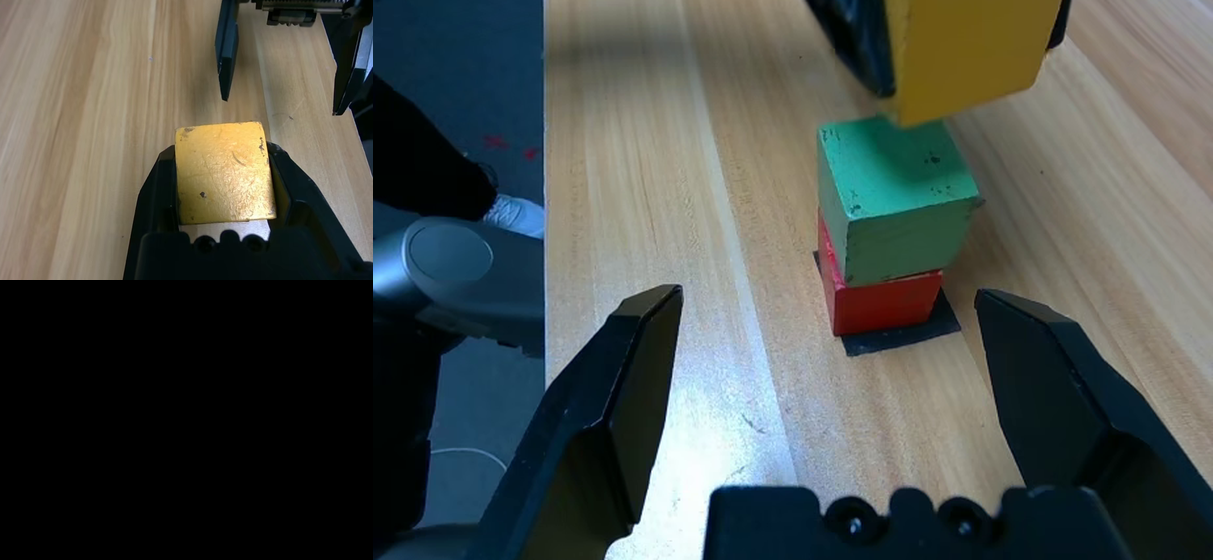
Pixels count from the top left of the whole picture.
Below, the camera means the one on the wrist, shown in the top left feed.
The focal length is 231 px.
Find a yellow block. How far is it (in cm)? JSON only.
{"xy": [225, 172], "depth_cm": 10.4}
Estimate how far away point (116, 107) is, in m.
0.28
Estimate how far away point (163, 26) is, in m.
0.32
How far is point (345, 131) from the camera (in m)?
0.24
